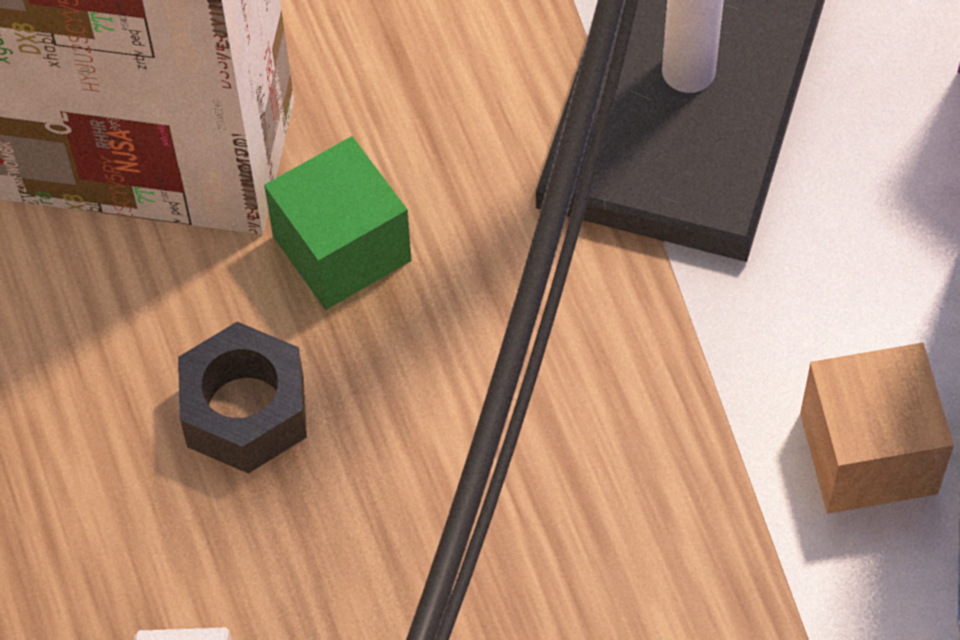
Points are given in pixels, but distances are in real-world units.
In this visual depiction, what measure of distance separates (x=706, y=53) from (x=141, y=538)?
242mm

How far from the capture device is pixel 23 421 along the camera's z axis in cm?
86.3

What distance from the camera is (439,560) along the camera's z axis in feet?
2.115

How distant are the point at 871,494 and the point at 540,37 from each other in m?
0.205

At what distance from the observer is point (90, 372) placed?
871 millimetres

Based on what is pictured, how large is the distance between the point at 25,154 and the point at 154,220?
0.167ft

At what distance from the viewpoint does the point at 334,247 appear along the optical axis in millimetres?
853

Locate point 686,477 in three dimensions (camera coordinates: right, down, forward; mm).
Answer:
(65, 50, 850)

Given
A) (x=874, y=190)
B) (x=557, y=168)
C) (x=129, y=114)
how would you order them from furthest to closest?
(x=874, y=190) → (x=129, y=114) → (x=557, y=168)

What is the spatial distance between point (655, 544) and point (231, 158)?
181 millimetres

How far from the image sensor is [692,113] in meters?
0.896

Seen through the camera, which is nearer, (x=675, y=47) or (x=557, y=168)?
(x=557, y=168)

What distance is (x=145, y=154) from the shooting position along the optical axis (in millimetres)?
860

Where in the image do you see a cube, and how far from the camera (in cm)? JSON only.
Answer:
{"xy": [875, 427], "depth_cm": 81.7}

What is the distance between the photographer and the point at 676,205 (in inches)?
34.63

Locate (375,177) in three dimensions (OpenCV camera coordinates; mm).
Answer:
(-34, -46, 865)

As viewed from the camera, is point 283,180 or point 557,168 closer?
point 557,168

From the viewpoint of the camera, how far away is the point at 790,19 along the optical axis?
0.913m
